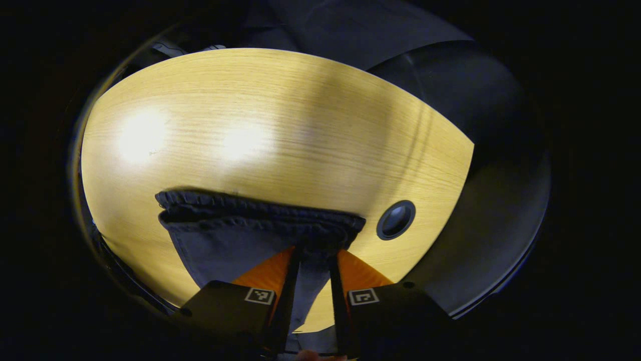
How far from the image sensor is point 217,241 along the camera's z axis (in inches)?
4.46

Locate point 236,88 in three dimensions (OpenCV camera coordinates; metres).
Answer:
(-0.061, -0.079, 0.086)

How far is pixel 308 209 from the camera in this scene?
0.132 m

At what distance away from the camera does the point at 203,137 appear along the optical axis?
0.309ft

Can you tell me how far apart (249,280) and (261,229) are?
0.051m

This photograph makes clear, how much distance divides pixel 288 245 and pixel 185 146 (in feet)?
0.441

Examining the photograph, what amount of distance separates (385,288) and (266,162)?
4.77 inches

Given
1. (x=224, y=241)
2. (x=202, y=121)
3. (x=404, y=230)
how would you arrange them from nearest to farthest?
(x=202, y=121) → (x=224, y=241) → (x=404, y=230)

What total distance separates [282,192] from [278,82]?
0.097 metres

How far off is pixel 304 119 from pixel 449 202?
24.0cm

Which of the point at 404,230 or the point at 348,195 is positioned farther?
the point at 404,230

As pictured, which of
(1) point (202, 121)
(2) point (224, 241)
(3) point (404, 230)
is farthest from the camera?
(3) point (404, 230)

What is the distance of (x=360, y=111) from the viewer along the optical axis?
112 millimetres

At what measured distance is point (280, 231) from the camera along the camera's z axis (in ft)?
0.412

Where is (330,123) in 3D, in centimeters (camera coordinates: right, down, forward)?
(0.8, -5.1, 11.1)

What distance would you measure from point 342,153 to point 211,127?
0.106 metres

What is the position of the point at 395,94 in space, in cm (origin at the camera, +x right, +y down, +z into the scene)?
(6.8, -8.9, 11.0)

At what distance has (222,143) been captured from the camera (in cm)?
10.0

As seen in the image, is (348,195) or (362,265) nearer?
(362,265)

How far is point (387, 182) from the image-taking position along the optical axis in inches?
5.56

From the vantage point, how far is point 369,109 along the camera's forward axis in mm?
112

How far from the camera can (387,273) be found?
22.2cm

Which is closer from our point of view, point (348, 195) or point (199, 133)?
point (199, 133)
